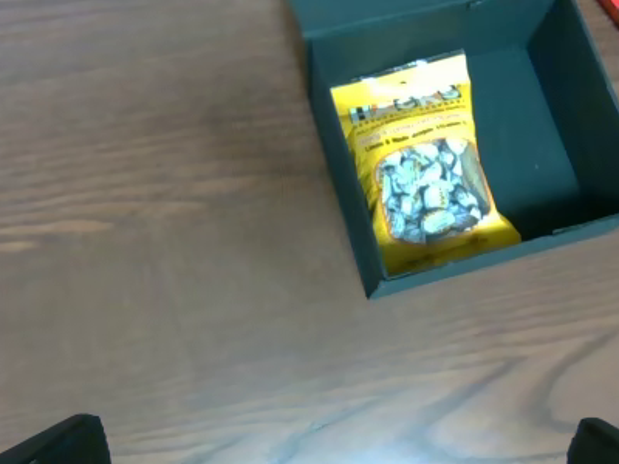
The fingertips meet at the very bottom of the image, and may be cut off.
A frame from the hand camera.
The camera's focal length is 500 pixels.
The gripper needs to line up with the container @ 547,143; what side-to-side move does that take?
(1) right 17.9 cm
(2) left 17.9 cm
-> 1
The gripper needs to line up with the packet @ 420,170; what side-to-side move does that take?
(1) right 6.5 cm
(2) left 6.5 cm
-> 1
I need the approach-axis distance from the fingertips to the packet @ 420,170.
(1) 30.2 cm
(2) 53.4 cm
-> 1
